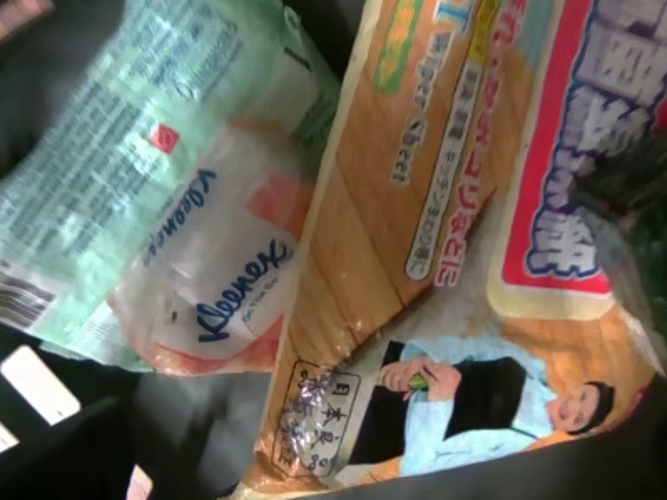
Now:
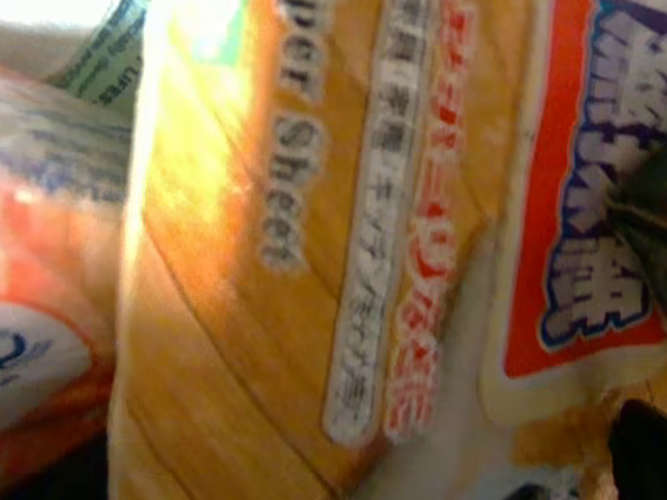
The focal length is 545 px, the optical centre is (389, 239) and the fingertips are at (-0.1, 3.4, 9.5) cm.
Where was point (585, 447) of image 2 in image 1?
[554, 352]
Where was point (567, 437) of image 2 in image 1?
[540, 338]
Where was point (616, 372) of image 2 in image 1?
[576, 306]
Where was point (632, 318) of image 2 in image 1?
[587, 273]
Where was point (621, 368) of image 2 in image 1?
[580, 305]
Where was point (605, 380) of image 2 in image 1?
[570, 310]
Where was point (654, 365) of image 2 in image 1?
[602, 309]
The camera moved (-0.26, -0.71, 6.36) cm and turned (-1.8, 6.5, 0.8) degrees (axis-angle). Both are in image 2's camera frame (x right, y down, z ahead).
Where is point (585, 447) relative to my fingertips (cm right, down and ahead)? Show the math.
In image 1: (554, 352)
Lens distortion: small
Without the rotation = (554, 352) rotated by (1.8, -6.5, -0.8) degrees = (489, 330)
Shift in y = 330 - 447 = -117 px
Pixels from centre = 330 - 239 = 91 px
Depth = (focal length * move down - pixels from centre * move ahead) / shift = (545 * (-0.71) - 91 * 6.36) / (-117) = (-386.95 - 578.76) / (-117) = -965.71 / (-117) = 8.3 cm
Right of the camera = (x - centre x) * depth / focal length = (585 - 389) * 8.3 / 545 = 3.0 cm
Down from the camera = (y - centre y) * depth / focal length = (447 - 239) * 8.3 / 545 = 3.2 cm
From the fingertips = (right, down, depth) - fingertips = (3.0, 3.2, 8.3) - (-0.1, 3.4, 9.5) = (3.1, -0.2, -1.2) cm
If I closed now, would that point be between the fingertips? maybe
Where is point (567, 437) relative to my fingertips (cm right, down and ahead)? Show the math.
In image 1: (540, 338)
Lens distortion: small
Without the rotation = (540, 338) rotated by (1.8, -6.5, -0.8) degrees = (476, 317)
Shift in y = 317 - 437 = -120 px
Pixels from centre = 317 - 239 = 78 px
Depth = (focal length * move down - pixels from centre * move ahead) / shift = (545 * (-0.71) - 78 * 6.36) / (-120) = (-386.95 - 496.08) / (-120) = -883.03 / (-120) = 7.4 cm
Right of the camera = (x - centre x) * depth / focal length = (567 - 389) * 7.4 / 545 = 2.4 cm
Down from the camera = (y - centre y) * depth / focal length = (437 - 239) * 7.4 / 545 = 2.7 cm
From the fingertips = (right, down, depth) - fingertips = (2.4, 2.7, 7.4) - (-0.1, 3.4, 9.5) = (2.5, -0.7, -2.1) cm
If I closed now, would that point be between the fingertips? maybe
